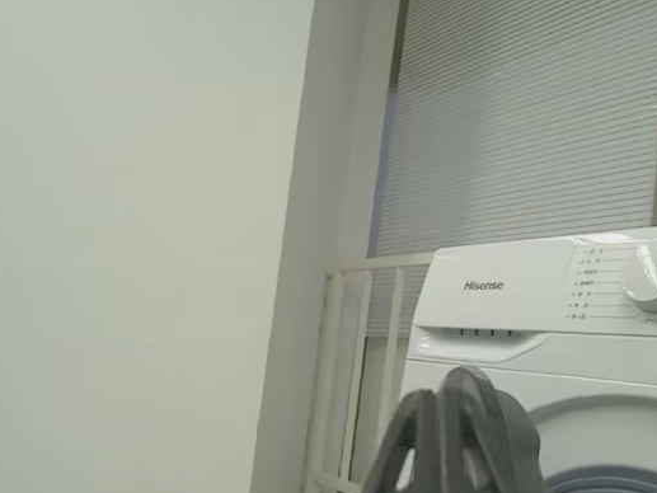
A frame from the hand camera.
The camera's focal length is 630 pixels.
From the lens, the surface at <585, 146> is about 1.30 metres away.
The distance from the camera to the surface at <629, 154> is 1.20 metres.
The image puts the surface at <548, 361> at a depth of 0.49 metres.
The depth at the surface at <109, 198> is 1.74 metres.
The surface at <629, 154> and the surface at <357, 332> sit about 0.89 metres from each other.
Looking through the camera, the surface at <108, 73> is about 1.76 metres away.
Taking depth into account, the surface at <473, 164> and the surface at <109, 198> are 0.95 metres apart.
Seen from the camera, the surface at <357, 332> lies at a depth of 1.78 metres.
